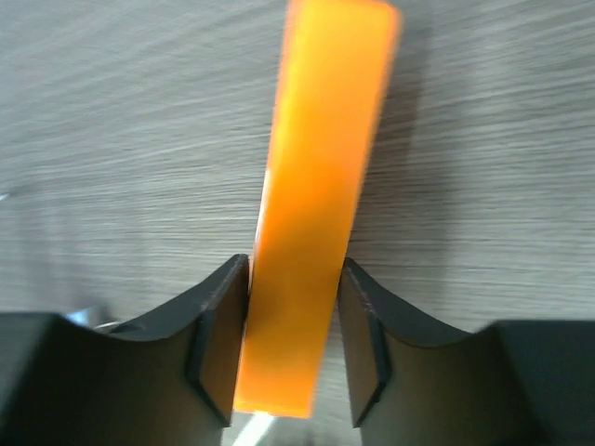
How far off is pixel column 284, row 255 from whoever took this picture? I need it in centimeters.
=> Pixel column 284, row 255 sits about 13.3 centimeters away.
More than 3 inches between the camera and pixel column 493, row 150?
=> Yes
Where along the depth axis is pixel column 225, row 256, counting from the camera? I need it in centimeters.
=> 21.4 centimeters, roughly.
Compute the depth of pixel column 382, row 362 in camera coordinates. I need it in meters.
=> Its depth is about 0.077 meters.
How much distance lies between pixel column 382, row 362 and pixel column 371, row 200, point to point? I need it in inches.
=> 4.0 inches or so.
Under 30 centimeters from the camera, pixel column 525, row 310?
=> Yes
